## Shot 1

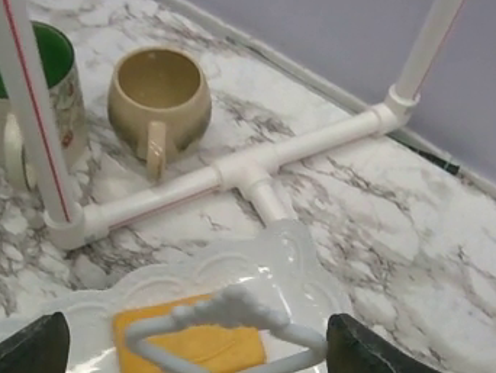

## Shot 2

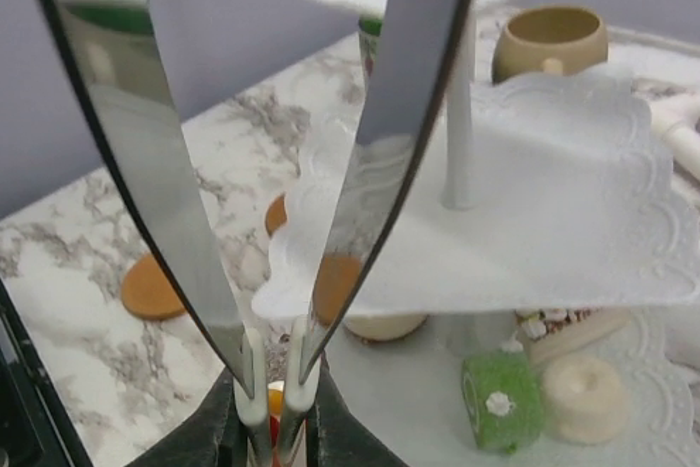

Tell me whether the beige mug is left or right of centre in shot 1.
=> Left
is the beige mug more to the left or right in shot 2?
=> Right
